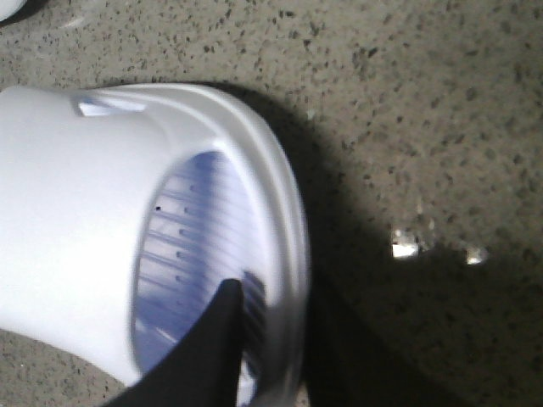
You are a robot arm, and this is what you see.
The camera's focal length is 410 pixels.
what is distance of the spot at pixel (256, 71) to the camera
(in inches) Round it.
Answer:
6
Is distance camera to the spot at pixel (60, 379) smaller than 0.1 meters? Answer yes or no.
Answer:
No
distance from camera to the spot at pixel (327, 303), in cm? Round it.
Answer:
9
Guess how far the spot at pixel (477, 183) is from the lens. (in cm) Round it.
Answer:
11
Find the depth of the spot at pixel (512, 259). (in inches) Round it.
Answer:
4
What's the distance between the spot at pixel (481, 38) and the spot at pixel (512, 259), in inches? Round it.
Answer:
2
